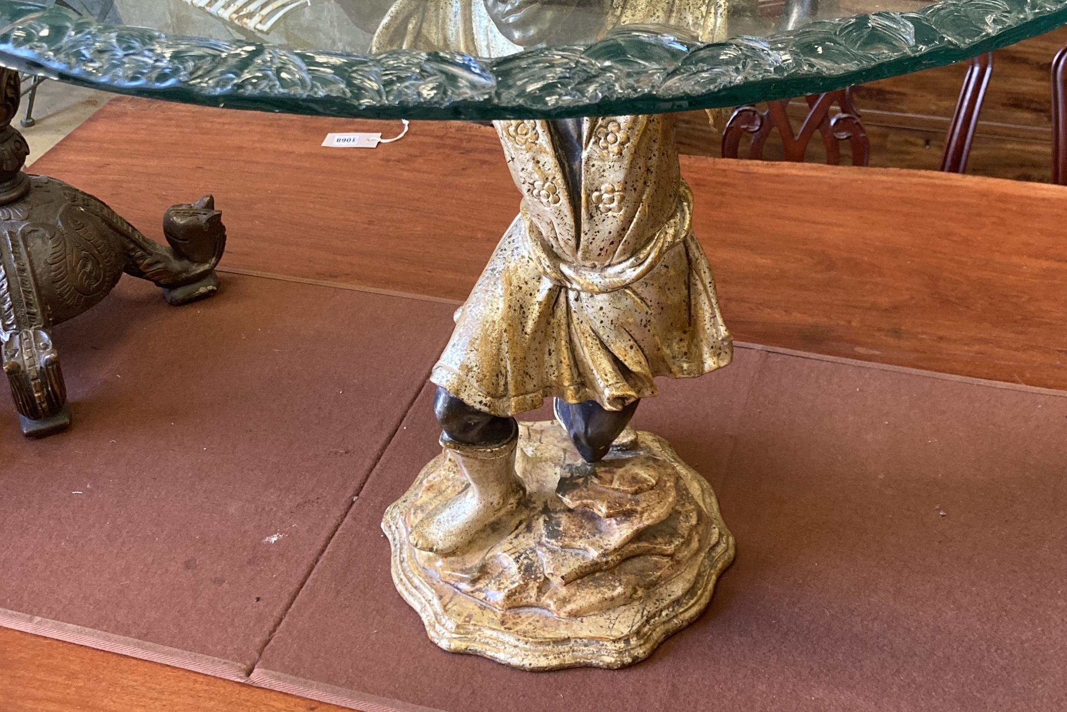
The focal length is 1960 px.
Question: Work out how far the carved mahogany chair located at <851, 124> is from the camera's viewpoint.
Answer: 3.30 m

